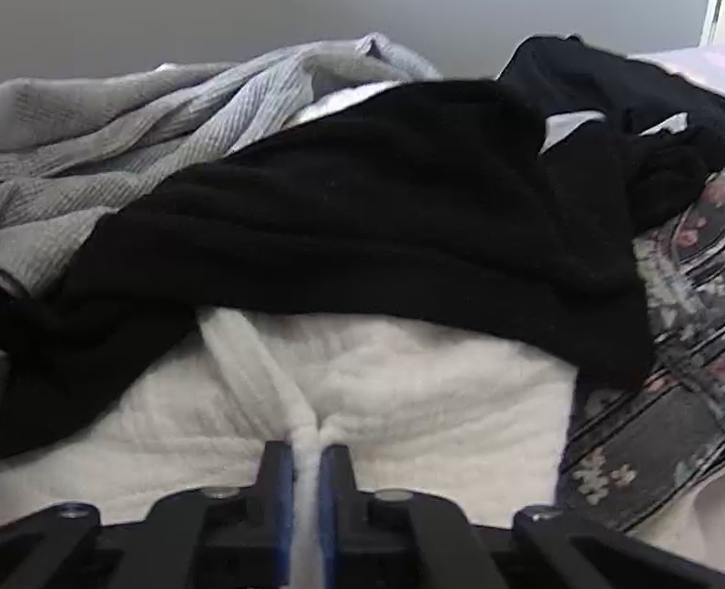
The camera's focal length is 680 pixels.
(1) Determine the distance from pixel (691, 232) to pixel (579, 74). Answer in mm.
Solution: 287 mm
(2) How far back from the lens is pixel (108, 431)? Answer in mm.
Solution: 157 mm
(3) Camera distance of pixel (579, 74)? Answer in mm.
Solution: 504 mm
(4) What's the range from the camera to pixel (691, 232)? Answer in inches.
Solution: 10 in
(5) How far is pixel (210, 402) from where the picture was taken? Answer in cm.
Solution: 15 cm
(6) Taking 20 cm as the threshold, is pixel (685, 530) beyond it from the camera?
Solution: Yes
